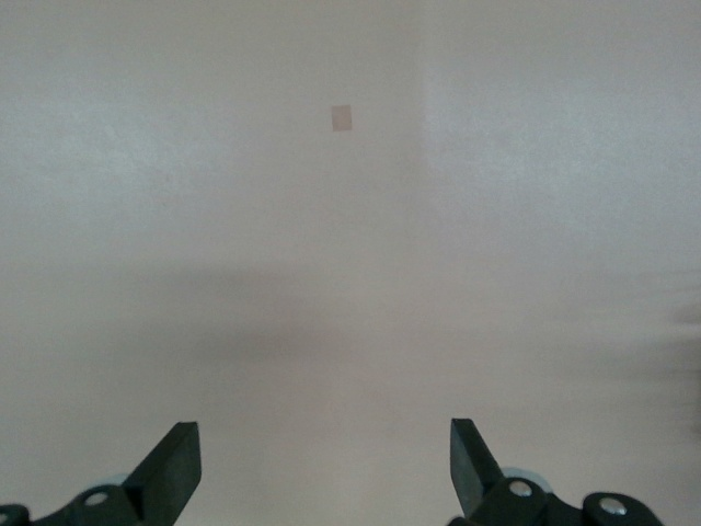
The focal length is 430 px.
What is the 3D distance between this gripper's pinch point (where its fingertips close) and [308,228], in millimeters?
393

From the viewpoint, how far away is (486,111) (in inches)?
19.80

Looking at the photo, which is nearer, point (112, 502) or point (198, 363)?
point (112, 502)

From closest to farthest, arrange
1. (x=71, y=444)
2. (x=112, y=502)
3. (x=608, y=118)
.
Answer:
(x=112, y=502), (x=608, y=118), (x=71, y=444)

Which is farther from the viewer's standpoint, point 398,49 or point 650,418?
point 650,418

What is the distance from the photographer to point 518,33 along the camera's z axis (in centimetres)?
48.8

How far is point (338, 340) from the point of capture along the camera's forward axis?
55.8 cm

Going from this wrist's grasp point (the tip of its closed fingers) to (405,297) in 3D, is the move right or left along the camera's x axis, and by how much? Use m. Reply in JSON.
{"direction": "right", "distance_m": 0.077}

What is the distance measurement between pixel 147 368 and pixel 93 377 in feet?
0.266

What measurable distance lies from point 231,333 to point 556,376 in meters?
0.429

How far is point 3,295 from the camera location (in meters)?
0.580

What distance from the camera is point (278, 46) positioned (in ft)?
1.665

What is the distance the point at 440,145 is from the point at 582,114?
0.551 feet

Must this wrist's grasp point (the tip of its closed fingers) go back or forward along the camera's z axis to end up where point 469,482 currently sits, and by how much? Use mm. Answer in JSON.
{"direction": "back", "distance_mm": 40}

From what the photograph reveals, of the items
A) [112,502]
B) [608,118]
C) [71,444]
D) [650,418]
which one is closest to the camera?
[112,502]

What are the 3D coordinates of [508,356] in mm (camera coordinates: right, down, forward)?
(200, 115, 546)

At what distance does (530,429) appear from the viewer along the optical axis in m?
0.558

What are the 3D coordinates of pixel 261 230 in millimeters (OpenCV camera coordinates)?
(-118, -47, 543)

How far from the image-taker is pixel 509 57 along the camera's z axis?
0.492m

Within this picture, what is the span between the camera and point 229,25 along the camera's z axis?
1.666ft

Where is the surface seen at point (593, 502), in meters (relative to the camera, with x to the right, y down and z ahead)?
(0.055, 0.054, 0.097)

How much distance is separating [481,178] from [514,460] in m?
0.377

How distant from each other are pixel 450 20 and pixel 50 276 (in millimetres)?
610

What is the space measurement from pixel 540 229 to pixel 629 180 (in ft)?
0.384

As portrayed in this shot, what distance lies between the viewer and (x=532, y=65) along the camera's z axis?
49.2 cm

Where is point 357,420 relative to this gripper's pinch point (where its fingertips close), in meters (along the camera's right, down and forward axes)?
(0.015, 0.144, 0.408)

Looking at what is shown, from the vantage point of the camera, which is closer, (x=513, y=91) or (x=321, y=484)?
(x=513, y=91)
